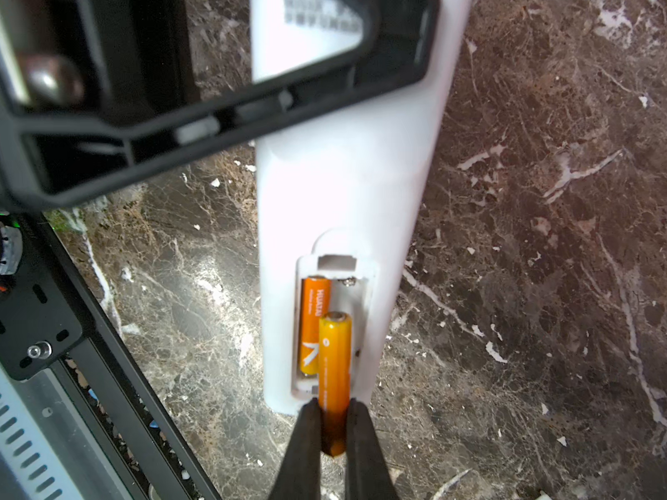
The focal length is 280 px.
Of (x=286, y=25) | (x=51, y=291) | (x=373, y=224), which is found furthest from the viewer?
(x=51, y=291)

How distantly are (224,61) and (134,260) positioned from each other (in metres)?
0.168

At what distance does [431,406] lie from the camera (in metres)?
0.225

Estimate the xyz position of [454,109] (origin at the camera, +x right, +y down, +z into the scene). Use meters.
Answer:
(0.097, -0.105, 0.230)

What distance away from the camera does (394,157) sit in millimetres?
73

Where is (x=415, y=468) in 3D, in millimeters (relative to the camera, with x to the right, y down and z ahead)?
(66, 166, 224)

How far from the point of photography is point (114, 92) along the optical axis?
51mm

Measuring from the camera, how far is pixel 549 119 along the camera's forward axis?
0.230 metres

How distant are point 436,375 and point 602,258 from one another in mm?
160

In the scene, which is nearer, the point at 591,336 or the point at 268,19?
the point at 268,19

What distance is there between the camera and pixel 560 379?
226 mm

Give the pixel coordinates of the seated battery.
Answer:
(313,323)

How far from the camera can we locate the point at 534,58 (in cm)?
23.1

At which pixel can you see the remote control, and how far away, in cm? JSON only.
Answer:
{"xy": [349, 182], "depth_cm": 7.5}

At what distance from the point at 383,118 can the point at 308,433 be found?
0.078 m

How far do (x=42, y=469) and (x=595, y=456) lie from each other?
0.451m

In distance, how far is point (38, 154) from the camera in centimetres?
4.6

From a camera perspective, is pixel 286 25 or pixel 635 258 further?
pixel 635 258

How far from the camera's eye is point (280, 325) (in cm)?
9.5
